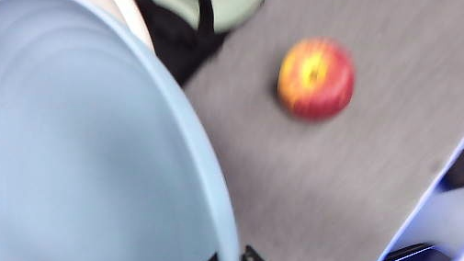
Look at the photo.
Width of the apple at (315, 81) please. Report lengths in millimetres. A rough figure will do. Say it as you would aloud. seventy-one millimetres
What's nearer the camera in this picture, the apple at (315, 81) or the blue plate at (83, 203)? the blue plate
